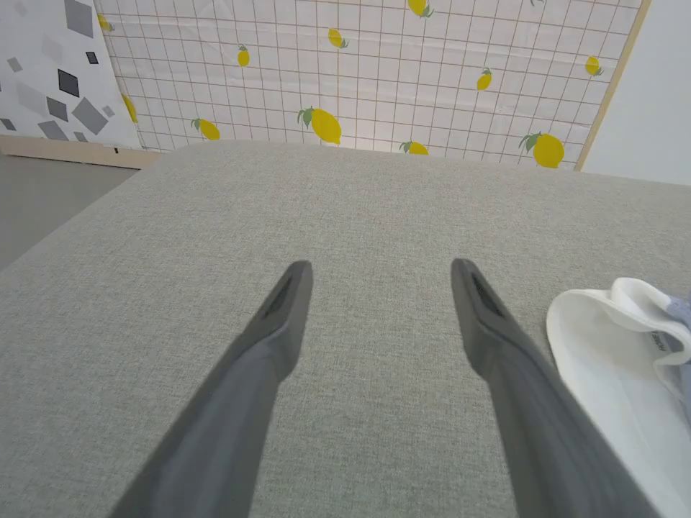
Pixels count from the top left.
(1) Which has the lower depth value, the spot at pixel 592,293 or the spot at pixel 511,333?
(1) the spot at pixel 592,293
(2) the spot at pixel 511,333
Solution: (2)
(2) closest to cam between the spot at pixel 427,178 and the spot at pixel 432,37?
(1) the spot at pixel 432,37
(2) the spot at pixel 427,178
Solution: (2)
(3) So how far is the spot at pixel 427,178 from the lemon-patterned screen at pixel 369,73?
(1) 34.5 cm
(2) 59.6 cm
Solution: (2)
